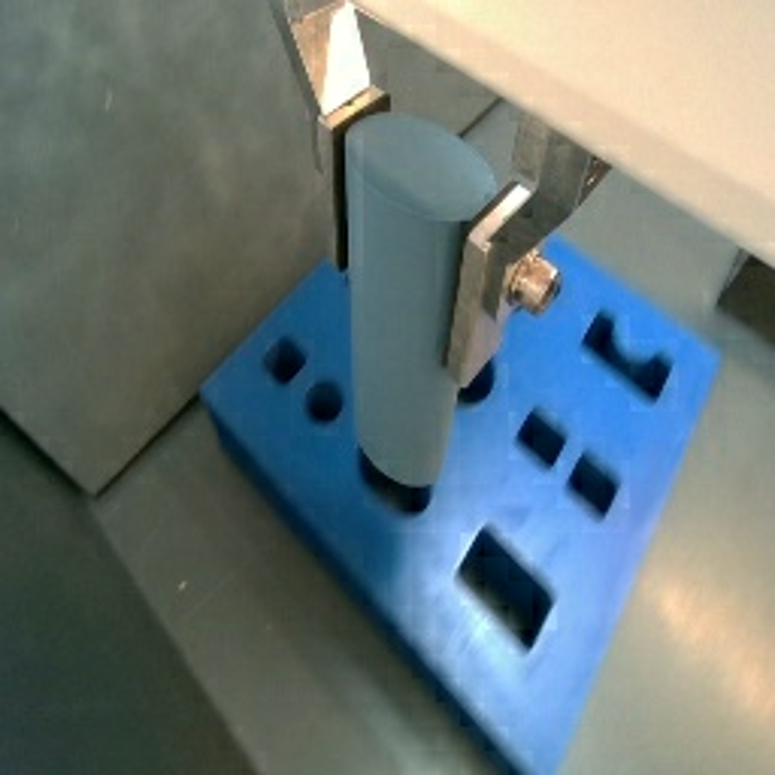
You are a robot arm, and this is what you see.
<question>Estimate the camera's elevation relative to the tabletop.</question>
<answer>~0.285 m</answer>
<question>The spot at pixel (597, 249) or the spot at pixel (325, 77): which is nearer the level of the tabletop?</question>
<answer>The spot at pixel (597, 249)</answer>
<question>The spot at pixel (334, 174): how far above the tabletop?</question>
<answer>~0.199 m</answer>
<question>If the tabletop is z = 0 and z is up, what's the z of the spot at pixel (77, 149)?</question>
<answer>~0.106 m</answer>
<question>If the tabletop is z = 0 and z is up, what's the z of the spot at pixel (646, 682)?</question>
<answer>~0.000 m</answer>
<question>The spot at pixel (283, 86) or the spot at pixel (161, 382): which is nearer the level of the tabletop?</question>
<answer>The spot at pixel (161, 382)</answer>
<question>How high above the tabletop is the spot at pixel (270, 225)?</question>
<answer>~0.040 m</answer>
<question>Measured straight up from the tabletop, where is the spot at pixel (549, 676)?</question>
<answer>~0.050 m</answer>
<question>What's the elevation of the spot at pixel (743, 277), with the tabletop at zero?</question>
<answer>~0.026 m</answer>
